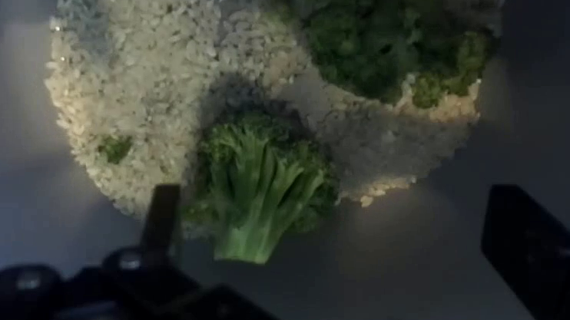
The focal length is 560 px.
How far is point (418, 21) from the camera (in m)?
0.194
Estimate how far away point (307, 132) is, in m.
0.242
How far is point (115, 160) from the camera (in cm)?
24.0
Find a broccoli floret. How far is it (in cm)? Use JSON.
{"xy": [256, 196], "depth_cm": 21.8}
